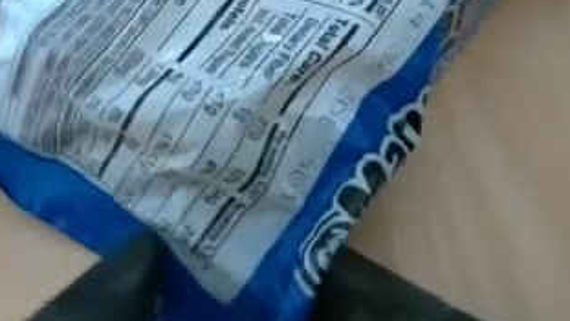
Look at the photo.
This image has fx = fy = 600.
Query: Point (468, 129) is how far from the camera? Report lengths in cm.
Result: Approximately 12.2 cm.
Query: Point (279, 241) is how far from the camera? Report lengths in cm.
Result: Approximately 8.8 cm.
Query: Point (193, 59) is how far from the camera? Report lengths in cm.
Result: Approximately 8.8 cm.
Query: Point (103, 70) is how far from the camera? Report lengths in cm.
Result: Approximately 8.8 cm.
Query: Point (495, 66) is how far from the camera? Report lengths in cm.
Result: Approximately 12.9 cm.
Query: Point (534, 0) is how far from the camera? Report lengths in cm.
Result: Approximately 13.7 cm.
